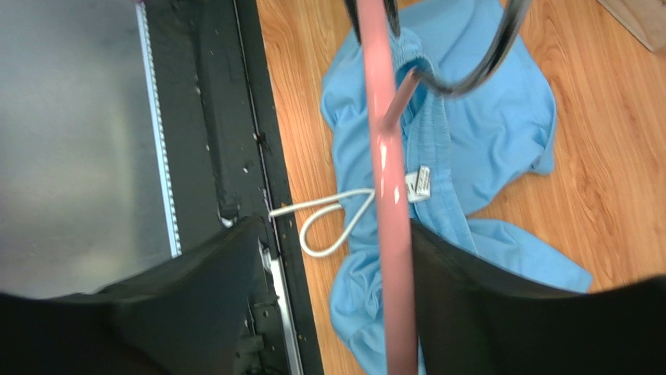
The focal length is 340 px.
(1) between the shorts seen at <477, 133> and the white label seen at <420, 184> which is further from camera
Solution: The shorts
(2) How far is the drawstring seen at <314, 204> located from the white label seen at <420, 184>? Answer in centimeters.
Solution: Approximately 12.9 cm
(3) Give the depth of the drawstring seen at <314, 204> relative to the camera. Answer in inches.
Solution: Approximately 16.3 in
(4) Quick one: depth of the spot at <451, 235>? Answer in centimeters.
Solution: Approximately 34.4 cm
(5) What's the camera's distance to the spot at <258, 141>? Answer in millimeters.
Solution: Approximately 436 mm
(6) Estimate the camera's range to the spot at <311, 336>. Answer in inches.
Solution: Approximately 16.1 in
